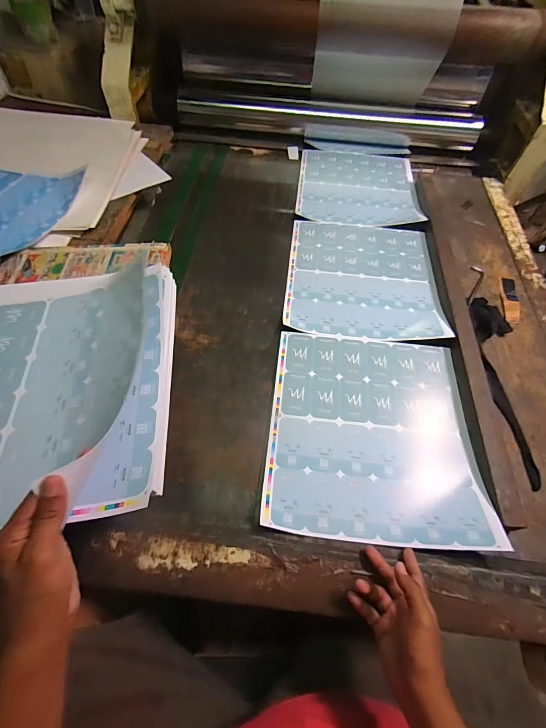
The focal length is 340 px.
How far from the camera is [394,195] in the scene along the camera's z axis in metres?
1.021

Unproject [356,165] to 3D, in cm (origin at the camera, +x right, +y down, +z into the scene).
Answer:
(27.7, -65.6, 110.9)

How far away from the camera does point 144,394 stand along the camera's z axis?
1.440 feet

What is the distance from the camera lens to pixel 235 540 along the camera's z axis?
0.499 m

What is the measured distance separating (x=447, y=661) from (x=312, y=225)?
148.2 centimetres

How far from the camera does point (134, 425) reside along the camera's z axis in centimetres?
41.7

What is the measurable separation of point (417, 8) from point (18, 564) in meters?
1.349

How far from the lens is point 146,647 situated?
1.534 ft

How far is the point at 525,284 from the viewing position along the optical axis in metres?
0.840

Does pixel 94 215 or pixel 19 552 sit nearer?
pixel 19 552

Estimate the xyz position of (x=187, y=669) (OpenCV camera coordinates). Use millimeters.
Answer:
(-124, 440, 483)

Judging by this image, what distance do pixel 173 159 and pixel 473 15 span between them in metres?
0.897

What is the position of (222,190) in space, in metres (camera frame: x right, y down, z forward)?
(-0.147, -0.505, 0.978)

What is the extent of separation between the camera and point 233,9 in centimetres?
103.4

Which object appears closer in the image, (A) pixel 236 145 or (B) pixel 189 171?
(B) pixel 189 171

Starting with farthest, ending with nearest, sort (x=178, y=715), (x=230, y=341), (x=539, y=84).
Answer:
(x=539, y=84) → (x=230, y=341) → (x=178, y=715)

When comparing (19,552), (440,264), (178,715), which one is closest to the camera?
(19,552)

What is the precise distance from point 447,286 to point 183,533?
744mm

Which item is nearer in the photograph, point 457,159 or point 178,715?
point 178,715

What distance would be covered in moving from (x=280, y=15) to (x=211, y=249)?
0.814 meters

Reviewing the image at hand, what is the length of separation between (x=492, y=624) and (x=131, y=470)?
1.724 ft

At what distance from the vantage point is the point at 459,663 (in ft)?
3.649

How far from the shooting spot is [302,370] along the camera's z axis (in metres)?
0.675
